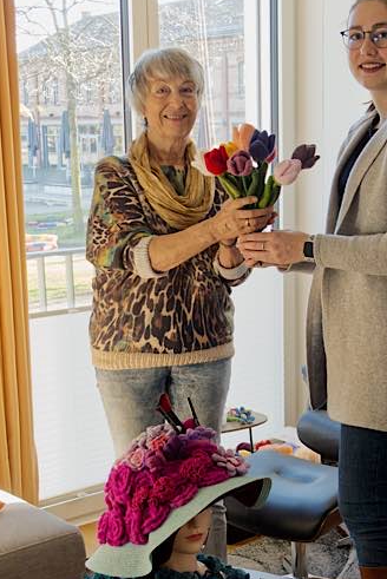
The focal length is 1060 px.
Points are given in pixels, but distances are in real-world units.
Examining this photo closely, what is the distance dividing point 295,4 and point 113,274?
224 centimetres

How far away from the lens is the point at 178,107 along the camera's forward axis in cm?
242

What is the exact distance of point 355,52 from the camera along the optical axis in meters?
2.20

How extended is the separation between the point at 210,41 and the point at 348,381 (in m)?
2.23

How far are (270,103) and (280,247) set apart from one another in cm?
222

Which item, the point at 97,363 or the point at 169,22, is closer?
the point at 97,363

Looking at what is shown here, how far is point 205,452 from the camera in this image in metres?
1.96

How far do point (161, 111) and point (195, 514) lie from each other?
1000mm

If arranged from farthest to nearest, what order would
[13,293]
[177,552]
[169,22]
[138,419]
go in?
1. [169,22]
2. [13,293]
3. [138,419]
4. [177,552]

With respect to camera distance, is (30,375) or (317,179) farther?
(317,179)

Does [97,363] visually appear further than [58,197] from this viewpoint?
No

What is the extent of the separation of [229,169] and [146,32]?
5.61 feet

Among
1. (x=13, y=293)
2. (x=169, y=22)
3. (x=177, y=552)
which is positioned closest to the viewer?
(x=177, y=552)

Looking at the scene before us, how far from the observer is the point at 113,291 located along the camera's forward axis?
2.46 metres

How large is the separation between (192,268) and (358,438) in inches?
22.1

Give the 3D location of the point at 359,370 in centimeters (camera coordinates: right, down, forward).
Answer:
(34, 17, 216)

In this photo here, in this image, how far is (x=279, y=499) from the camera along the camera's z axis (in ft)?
9.46

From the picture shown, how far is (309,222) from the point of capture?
439 centimetres

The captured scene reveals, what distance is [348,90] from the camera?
13.7 feet

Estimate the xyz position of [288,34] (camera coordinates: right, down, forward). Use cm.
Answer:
(38, -102, 430)

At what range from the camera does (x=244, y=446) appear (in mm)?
3888

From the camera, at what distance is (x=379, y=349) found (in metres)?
2.13

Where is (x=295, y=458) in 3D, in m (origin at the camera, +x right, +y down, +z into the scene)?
(0.32, 0.52, 3.27)
